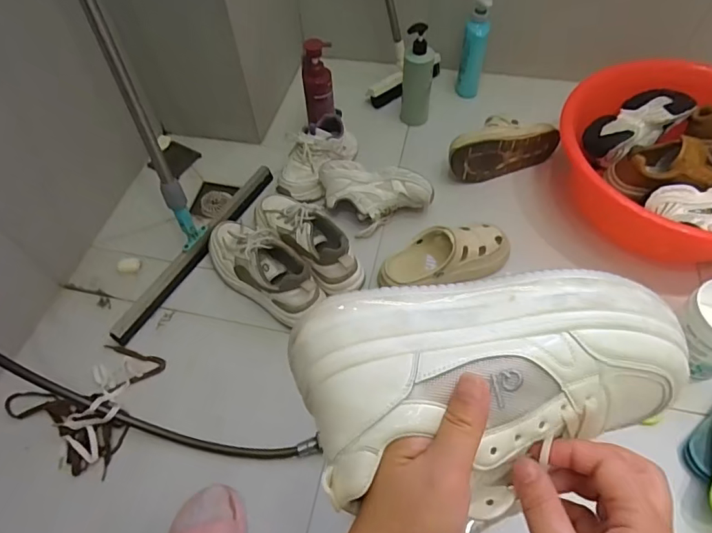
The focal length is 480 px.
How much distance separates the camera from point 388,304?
0.915ft

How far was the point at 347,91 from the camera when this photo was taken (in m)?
1.247

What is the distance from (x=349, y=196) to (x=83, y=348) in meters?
0.566

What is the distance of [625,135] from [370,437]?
101.5 cm

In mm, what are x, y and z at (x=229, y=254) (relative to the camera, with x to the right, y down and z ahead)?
(-238, -23, 904)

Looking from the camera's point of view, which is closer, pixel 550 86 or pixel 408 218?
pixel 408 218

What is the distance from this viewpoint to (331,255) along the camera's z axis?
83.6 centimetres

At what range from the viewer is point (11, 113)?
0.837 meters

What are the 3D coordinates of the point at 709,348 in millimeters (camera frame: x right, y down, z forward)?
(537, 124, 728)

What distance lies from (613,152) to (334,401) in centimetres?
99.8

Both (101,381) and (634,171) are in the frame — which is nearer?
(101,381)

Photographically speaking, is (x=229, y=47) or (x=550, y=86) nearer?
(x=229, y=47)

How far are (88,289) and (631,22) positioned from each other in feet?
6.680

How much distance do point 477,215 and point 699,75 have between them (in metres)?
0.524

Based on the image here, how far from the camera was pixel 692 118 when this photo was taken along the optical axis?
3.346ft

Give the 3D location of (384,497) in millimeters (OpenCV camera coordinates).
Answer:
(14, 109, 226)

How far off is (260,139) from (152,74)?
0.269 meters

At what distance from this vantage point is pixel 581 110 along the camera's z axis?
105.9 cm

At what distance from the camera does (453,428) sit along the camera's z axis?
23.0 cm

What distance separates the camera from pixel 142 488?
0.737 meters

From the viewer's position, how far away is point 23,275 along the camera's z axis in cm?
93.3

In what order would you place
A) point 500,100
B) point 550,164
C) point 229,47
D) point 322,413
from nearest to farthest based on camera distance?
point 322,413 → point 229,47 → point 550,164 → point 500,100

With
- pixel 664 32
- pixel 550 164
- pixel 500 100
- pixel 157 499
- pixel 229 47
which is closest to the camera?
pixel 157 499
